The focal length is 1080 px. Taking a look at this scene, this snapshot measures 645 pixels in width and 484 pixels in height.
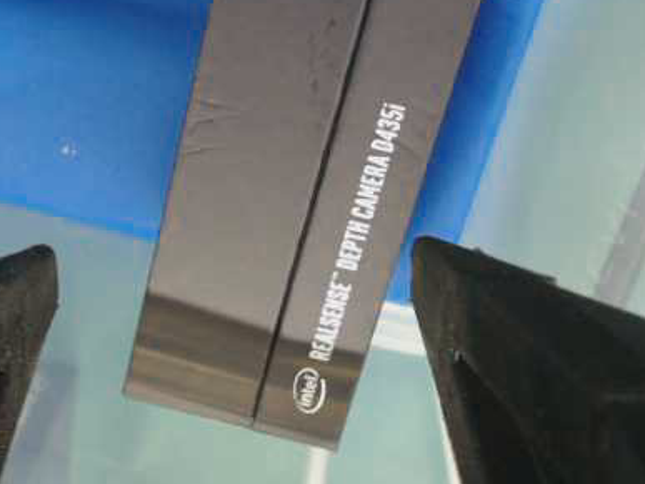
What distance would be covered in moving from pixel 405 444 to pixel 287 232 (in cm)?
17.7

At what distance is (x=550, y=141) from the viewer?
28.7 centimetres

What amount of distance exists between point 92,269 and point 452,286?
0.244 m

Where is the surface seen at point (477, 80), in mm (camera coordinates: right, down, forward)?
(44, -46, 311)

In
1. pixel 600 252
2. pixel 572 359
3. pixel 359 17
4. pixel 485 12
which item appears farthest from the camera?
pixel 485 12

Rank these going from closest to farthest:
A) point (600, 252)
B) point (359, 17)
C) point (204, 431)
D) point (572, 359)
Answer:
point (572, 359) < point (359, 17) < point (600, 252) < point (204, 431)

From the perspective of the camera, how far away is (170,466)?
0.399 meters

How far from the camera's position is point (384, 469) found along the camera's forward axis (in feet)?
1.296

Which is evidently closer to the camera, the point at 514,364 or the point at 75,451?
the point at 514,364

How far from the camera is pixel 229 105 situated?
0.738 ft

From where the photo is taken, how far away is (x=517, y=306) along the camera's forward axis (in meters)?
0.119

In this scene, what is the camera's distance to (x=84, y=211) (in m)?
0.331

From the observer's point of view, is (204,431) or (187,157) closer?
(187,157)

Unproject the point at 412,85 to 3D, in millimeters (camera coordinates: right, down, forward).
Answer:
(18, -32, 222)

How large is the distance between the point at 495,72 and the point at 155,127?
100 mm

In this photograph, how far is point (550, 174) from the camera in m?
0.282

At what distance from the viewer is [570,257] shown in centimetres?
25.7

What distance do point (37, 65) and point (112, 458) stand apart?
0.156 metres

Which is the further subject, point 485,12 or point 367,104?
point 485,12

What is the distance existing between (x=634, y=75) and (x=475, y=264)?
0.415 feet

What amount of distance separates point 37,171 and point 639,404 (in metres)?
0.263

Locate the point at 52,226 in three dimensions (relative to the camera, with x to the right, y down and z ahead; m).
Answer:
(-0.088, -0.005, 0.348)

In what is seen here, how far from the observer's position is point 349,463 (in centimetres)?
39.5
